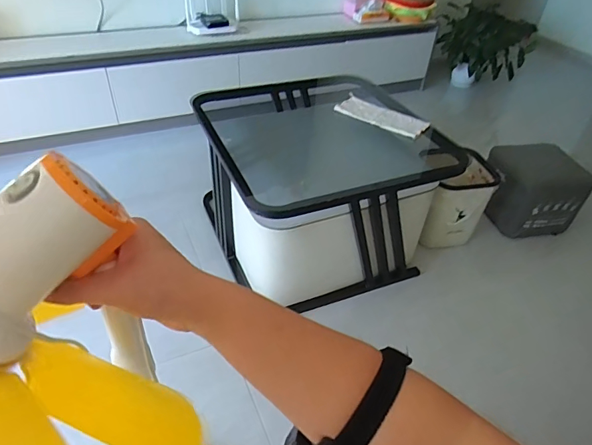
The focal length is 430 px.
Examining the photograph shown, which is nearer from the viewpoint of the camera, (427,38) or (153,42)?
(153,42)

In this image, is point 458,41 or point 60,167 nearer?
point 60,167

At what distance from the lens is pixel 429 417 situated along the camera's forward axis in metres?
0.29

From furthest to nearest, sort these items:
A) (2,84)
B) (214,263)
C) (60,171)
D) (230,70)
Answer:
(230,70) → (2,84) → (214,263) → (60,171)

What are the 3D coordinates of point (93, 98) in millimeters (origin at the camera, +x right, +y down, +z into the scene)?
(-859, -524, 1821)

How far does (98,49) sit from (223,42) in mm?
550

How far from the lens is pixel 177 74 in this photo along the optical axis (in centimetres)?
201.8

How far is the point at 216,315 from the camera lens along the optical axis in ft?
1.11

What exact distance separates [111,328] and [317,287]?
0.90 m

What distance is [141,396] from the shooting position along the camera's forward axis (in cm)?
40.6

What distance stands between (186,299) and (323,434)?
0.480ft

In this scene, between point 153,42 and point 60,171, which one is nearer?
point 60,171

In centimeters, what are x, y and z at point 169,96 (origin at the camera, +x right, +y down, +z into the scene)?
(-60.1, -59.7, 203.2)

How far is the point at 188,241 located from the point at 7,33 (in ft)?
3.71

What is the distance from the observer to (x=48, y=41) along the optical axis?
71.37 inches

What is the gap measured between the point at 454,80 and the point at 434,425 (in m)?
2.54

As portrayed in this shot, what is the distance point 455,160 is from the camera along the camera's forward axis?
1.22 meters

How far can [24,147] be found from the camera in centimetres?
182.1

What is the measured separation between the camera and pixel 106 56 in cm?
190.1

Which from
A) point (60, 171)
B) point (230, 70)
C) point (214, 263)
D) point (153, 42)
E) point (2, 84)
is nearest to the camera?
point (60, 171)

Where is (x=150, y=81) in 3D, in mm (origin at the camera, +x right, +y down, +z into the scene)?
(-661, -639, 1950)

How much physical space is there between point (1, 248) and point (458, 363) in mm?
1852

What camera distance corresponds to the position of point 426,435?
0.29m
